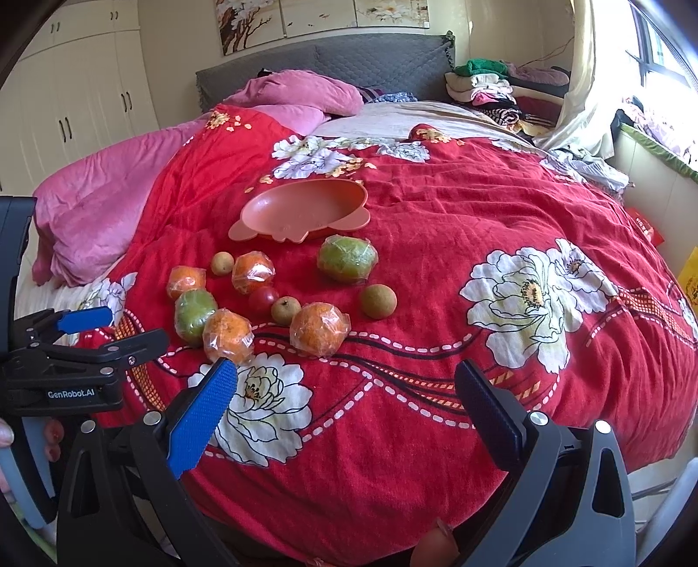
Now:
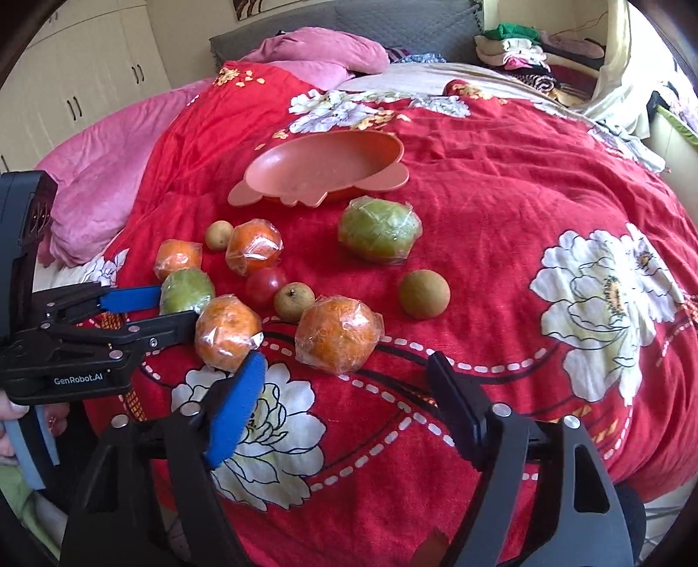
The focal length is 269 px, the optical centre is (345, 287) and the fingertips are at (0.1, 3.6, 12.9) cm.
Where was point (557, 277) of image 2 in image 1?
[482, 285]
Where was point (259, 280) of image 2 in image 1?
[259, 296]
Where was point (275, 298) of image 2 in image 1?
[272, 308]
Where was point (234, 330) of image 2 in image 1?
[231, 334]
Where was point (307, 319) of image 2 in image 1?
[297, 318]
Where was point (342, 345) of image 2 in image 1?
[322, 333]
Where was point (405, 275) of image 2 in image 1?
[365, 289]
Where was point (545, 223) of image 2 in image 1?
[476, 246]
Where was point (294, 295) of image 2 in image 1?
[286, 304]
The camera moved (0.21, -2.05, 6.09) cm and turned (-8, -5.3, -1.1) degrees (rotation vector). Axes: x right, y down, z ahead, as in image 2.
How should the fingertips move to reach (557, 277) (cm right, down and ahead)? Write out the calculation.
Same point in image 1: (482, 285)
Lens distortion: too large to triangulate
Depth by eye: about 12.3 cm
Right of the camera: about 12.6 cm
Down from the camera: about -0.6 cm
Offset = (right, down, depth) - fingertips = (12.6, -0.6, 12.3) - (0.1, 3.6, 12.9) = (12.5, -4.2, -0.6) cm
Between the fingers? no
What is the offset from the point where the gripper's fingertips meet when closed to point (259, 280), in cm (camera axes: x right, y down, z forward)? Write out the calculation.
Same point in image 1: (259, 296)
Lens distortion: small
Without the rotation = (259, 296) rotated by (8, 5.3, 1.1) degrees = (286, 257)
Shift in x = 286 - 259 = 27 px
Pixels from centre = 286 - 345 = -59 px
Depth = (focal length * move right - pixels from centre * move ahead) / shift = (269 * 0.21 - (-59) * 6.09) / 27 = (56.49 - (-359.31)) / 27 = 415.8 / 27 = 15.4 cm
Right of the camera: about -5.1 cm
Down from the camera: about -0.4 cm
Offset = (right, down, depth) - fingertips = (-5.1, -0.4, 15.4) - (0.1, 3.6, 12.9) = (-5.2, -4.0, 2.5) cm
Between the fingers? no
